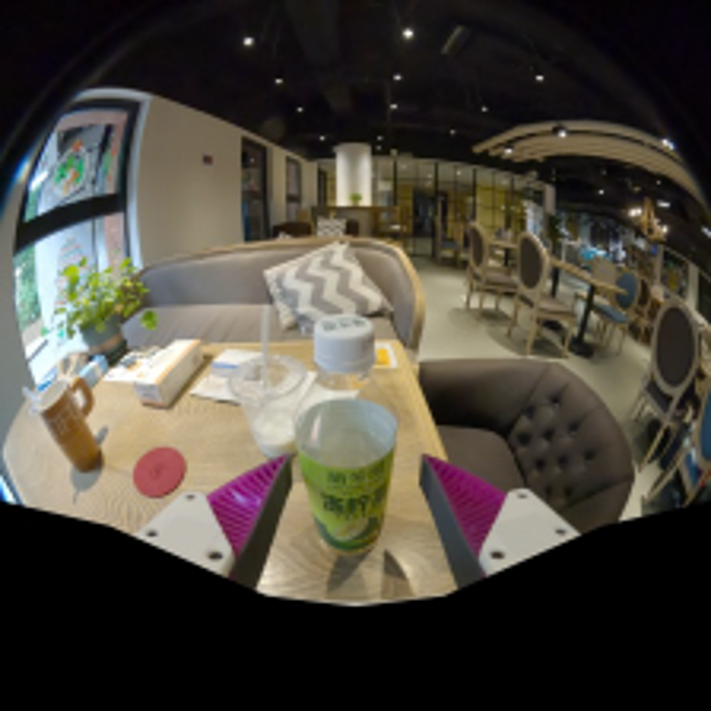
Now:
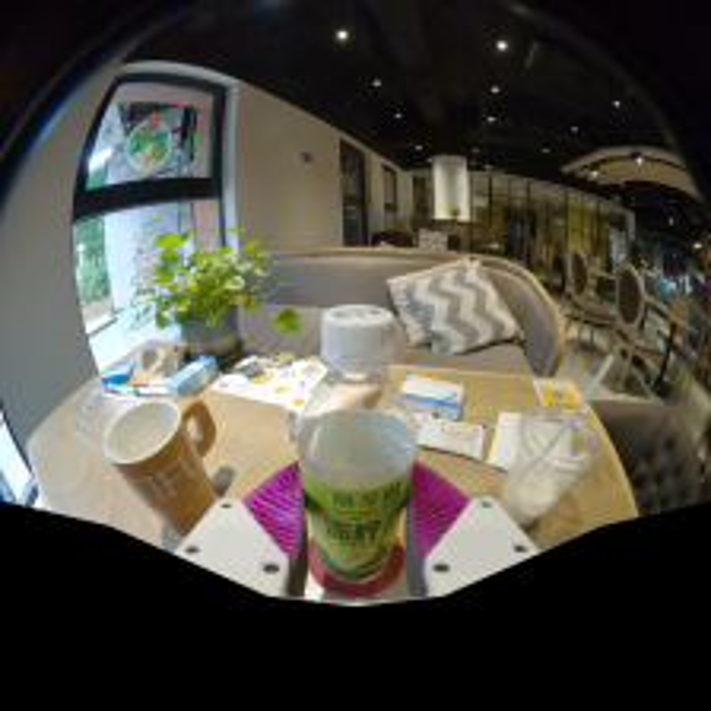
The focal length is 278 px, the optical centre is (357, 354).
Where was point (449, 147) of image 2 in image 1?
[353, 136]
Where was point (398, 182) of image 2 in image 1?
[302, 173]
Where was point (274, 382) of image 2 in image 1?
[140, 368]
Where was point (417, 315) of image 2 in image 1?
[287, 301]
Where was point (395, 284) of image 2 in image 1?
[270, 274]
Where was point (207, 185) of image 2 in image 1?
[115, 201]
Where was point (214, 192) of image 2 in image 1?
[120, 206]
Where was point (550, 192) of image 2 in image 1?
[460, 171]
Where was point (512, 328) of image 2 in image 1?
[378, 302]
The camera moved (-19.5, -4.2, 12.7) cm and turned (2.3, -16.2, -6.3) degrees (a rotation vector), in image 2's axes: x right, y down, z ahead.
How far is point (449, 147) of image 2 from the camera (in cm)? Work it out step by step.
Match in image 1: (353, 136)
Lens distortion: too large to triangulate
Depth ≈ 376.0 cm
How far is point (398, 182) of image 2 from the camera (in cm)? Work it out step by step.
Match in image 1: (302, 173)
Lens distortion: too large to triangulate
Depth ≈ 523.1 cm
